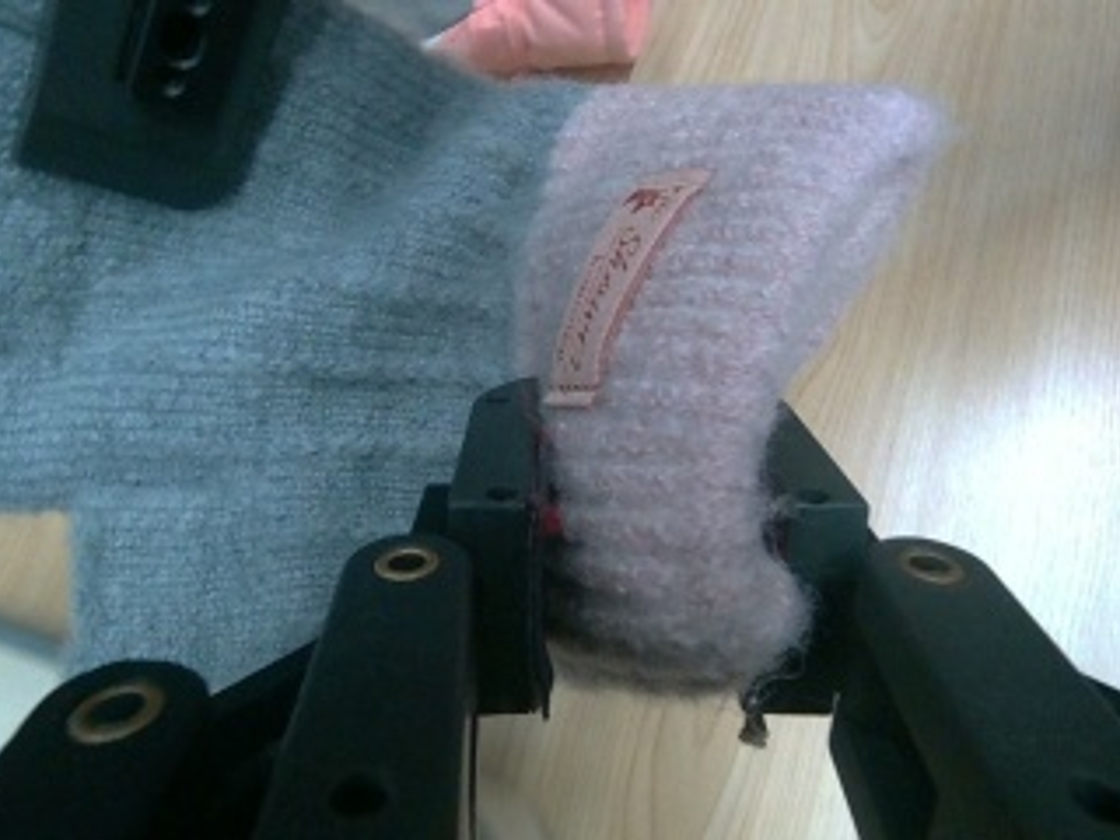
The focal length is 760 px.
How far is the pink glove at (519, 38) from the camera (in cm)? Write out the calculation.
Physical size ≈ 8.1 cm
Endpoints: (439, 38), (642, 38)
Size in the image = 642 - 439 = 203 px
Depth = focal length × physical size / size in the image = 760 × 8.1 / 203 = 30.3 cm
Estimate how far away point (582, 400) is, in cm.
8.8
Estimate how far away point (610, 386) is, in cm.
8.5
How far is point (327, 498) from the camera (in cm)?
10.7
